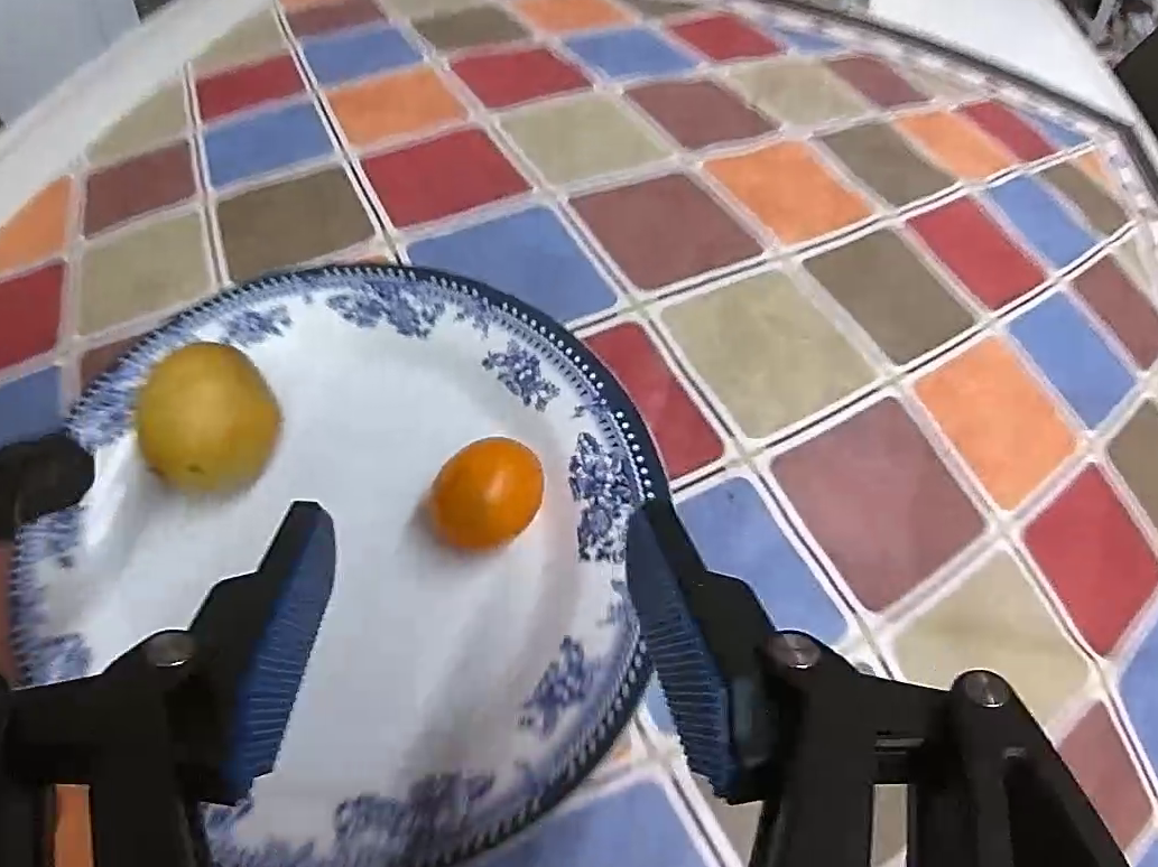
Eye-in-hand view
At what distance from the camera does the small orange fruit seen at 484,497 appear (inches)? 7.5 inches
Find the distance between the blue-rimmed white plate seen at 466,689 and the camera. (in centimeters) 17.4 centimeters
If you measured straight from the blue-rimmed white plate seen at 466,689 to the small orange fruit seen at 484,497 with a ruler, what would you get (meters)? 0.055 meters
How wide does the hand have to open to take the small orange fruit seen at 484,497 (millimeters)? 37 millimeters
